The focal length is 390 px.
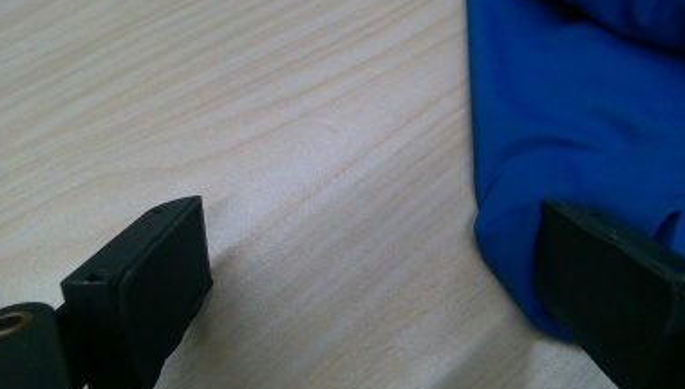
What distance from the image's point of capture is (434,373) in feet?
0.316

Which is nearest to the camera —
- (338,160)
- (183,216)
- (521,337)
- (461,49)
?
(183,216)

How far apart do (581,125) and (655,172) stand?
23 millimetres

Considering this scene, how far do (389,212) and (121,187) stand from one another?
79mm

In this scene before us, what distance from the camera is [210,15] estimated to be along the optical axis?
0.150 m

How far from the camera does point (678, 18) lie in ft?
0.412

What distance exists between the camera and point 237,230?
11.0 centimetres

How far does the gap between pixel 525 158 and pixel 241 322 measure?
8.7 centimetres

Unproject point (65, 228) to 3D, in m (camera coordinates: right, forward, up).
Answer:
(-0.077, 0.107, -0.010)

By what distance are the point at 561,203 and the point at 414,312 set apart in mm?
44

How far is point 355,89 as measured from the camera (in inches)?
5.33

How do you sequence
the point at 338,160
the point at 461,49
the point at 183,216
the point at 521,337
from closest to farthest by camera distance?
the point at 183,216 → the point at 521,337 → the point at 338,160 → the point at 461,49

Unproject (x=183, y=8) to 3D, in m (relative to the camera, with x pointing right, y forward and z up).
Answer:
(-0.062, 0.151, 0.072)

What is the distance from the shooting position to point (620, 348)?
0.068 metres

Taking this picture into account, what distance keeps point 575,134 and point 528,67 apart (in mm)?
33

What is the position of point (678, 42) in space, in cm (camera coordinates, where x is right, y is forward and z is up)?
(10.9, 13.0, 4.9)

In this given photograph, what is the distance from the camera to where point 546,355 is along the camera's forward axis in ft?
0.328

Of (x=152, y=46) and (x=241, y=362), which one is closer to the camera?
(x=241, y=362)

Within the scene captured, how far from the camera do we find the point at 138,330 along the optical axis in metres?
0.063

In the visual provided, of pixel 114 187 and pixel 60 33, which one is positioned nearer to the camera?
pixel 114 187

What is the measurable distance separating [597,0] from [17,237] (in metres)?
0.195

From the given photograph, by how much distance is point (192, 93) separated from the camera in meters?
0.131

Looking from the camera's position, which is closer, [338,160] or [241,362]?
[241,362]
